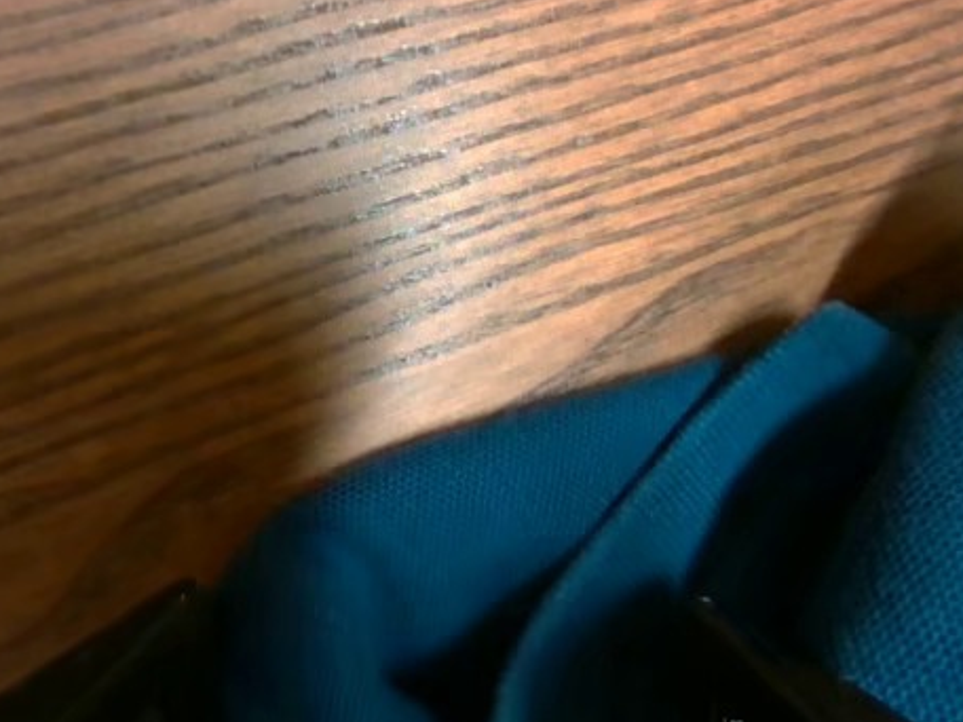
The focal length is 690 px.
1. How far above or below the gripper's pointing line does the fabric near 569,535 sit in the in-hand camera? Answer in a sentence.
Move 0.4 cm up.
2. how far away is the fabric near 569,535 from the camera in this shot
Answer in a sentence.
I'd say 10.6 cm.
3. Left or right: which way must the jaws travel to line up with the fabric near 569,535? Tell me briefly.
right
